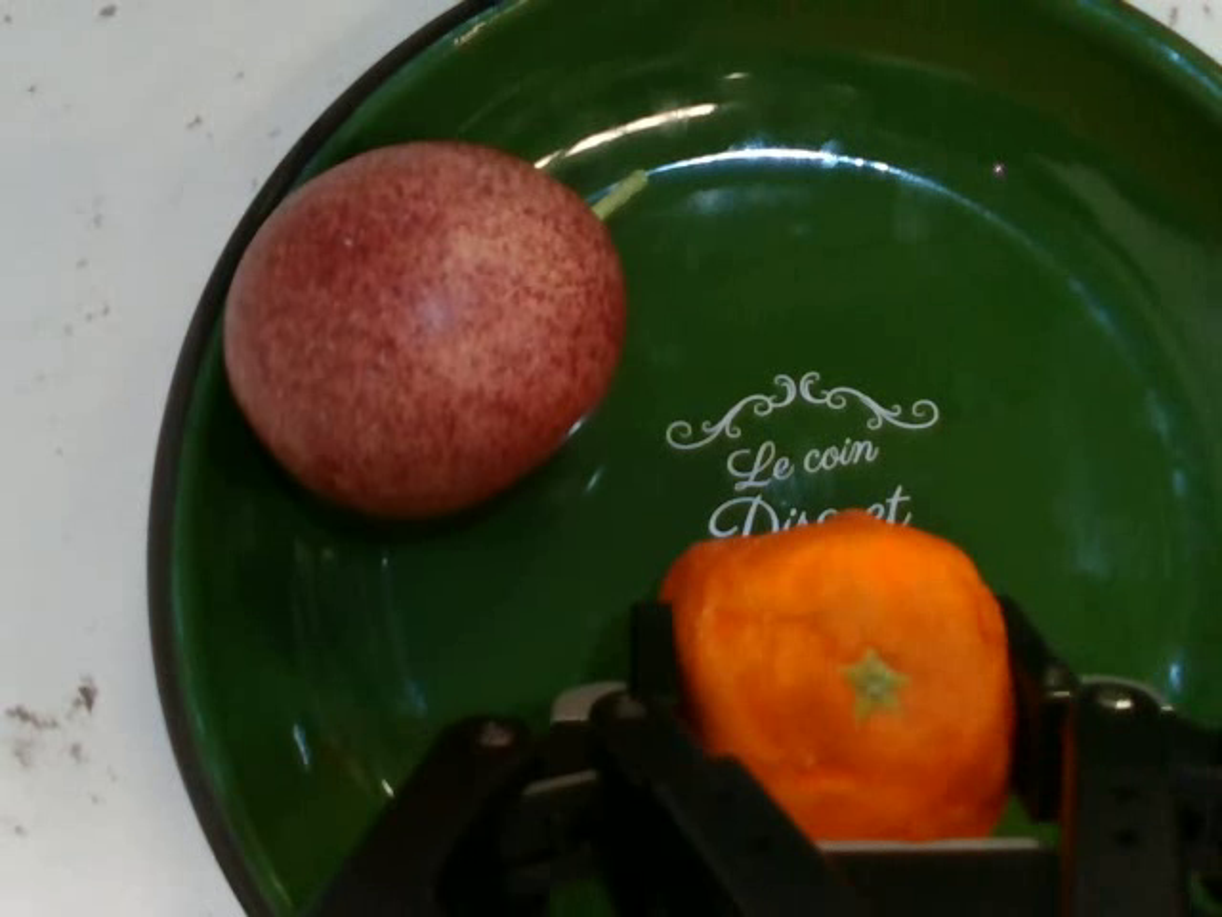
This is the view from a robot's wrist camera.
If you measured straight from the orange tangerine at column 842, row 671 to the speckled red fruit at column 426, row 323 with a ruler, what would you get? A rough figure will do.
About 3 inches
The speckled red fruit less wide than 1 inch? Answer yes or no.
No
Which is closer to the camera if you compare the speckled red fruit and the green plate?
The speckled red fruit
